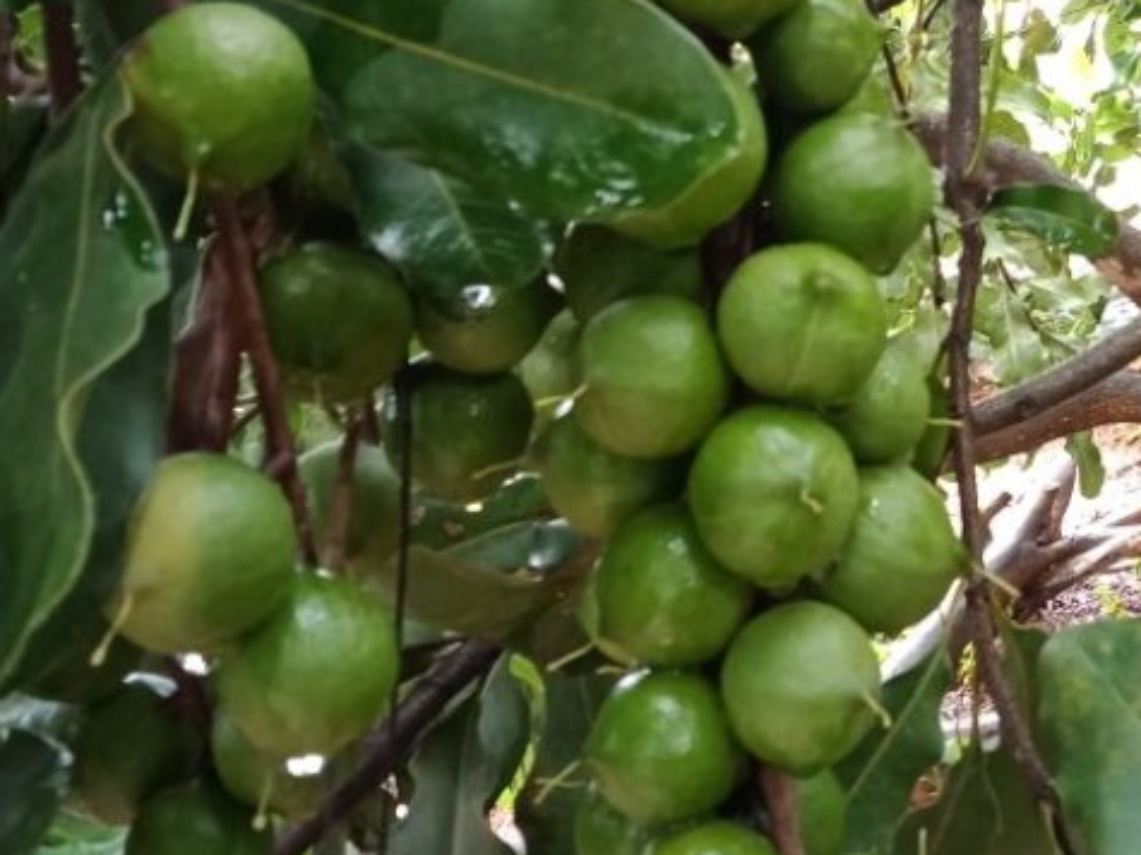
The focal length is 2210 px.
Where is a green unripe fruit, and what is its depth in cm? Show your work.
Position in the image: (202, 553)
Endpoints: (157, 652), (248, 467)
Size in the image = √((248 - 157)² + (652 - 467)²) = 206 px
Real size ≈ 3.5 cm
Distance = focal length · real size / size in the image = 2210 · 3.5 / 206 = 37.5 cm
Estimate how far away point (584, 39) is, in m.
0.374
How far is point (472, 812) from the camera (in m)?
0.555
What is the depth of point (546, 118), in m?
0.376
